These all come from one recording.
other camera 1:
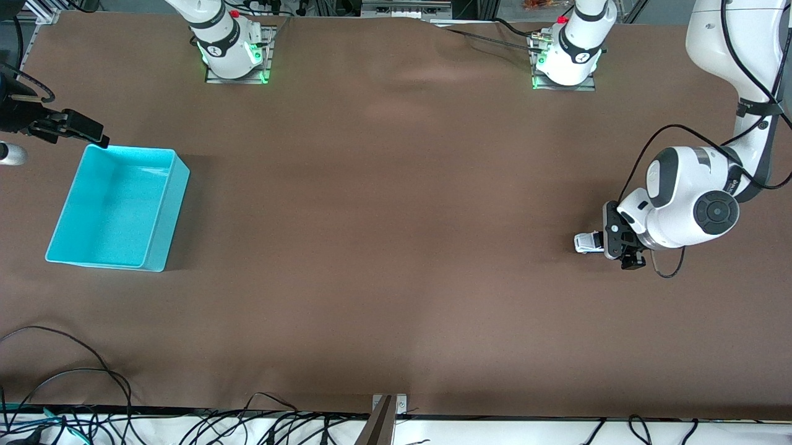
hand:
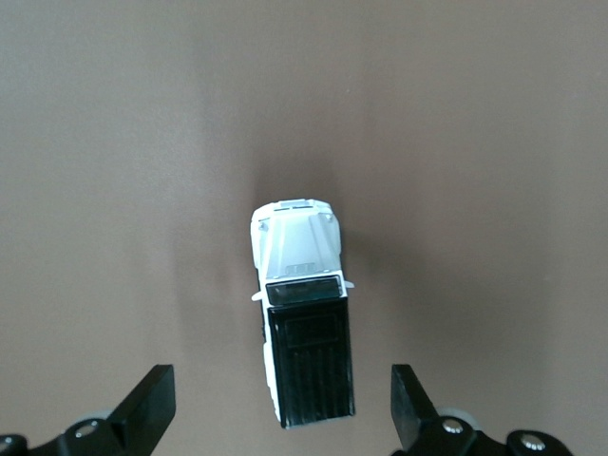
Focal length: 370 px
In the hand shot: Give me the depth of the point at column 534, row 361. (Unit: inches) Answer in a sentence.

The distance from the camera to the point at column 534, row 361 is 10.9 inches.

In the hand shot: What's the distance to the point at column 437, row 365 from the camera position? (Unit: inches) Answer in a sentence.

The point at column 437, row 365 sits 10.4 inches from the camera.

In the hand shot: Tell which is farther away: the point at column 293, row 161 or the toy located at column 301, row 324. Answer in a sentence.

Checking the point at column 293, row 161 against the toy located at column 301, row 324, the farther from the camera turns out to be the point at column 293, row 161.

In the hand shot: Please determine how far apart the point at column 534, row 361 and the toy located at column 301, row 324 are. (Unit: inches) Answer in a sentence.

The point at column 534, row 361 and the toy located at column 301, row 324 are 8.0 inches apart.

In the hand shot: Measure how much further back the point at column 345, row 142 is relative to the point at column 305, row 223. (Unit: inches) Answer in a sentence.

Compared with the point at column 305, row 223, the point at column 345, row 142 is farther from the lens by 1.2 inches.

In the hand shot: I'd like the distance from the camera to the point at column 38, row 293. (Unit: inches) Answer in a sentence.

The camera's distance to the point at column 38, row 293 comes out to 8.6 inches.

